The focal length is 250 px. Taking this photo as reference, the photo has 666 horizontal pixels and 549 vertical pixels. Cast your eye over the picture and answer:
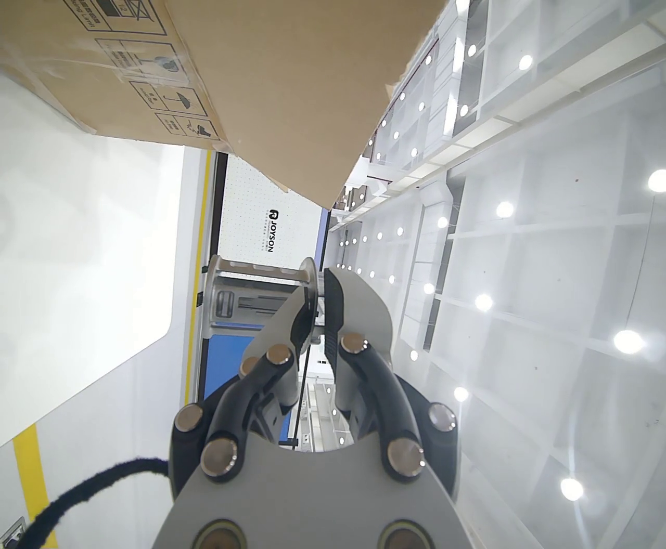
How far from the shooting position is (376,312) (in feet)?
0.328

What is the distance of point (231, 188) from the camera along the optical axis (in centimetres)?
226.7

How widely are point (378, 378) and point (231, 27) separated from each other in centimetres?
15.9

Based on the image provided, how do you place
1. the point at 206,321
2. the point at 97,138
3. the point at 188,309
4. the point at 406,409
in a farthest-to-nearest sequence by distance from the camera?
the point at 188,309, the point at 97,138, the point at 206,321, the point at 406,409

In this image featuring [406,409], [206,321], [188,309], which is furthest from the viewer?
[188,309]

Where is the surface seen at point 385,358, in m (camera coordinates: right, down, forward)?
(0.020, 0.030, 0.086)

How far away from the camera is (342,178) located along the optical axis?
0.195 m

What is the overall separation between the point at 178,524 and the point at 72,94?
0.959 ft

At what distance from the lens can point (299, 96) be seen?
131 millimetres

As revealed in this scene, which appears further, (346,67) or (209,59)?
(209,59)

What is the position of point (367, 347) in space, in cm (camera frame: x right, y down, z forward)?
(1.4, 2.5, 8.5)

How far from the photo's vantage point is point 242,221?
2.319 metres

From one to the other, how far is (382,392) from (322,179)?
181 mm

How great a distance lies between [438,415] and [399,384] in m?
0.013

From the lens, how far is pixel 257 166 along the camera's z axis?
254 millimetres

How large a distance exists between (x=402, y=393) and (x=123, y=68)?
0.794 ft

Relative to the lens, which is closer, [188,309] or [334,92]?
[334,92]

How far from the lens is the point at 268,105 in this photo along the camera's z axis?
152 millimetres

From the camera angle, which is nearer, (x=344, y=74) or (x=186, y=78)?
(x=344, y=74)

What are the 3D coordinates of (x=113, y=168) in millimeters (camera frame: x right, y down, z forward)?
(-263, -130, 297)

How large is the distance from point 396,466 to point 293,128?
0.587ft

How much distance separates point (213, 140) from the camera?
9.40 inches

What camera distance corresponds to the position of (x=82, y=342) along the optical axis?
29.4 cm
